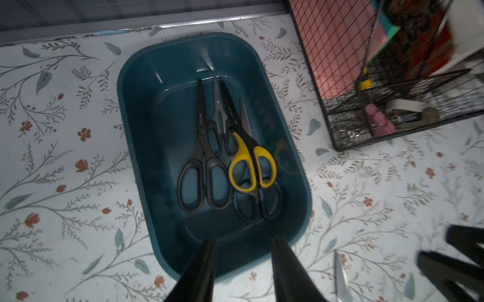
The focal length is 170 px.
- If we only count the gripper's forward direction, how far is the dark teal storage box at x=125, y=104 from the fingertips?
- 4.5 inches
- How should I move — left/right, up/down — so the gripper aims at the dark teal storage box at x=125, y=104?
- 4.7 inches to the left and 1.9 inches up
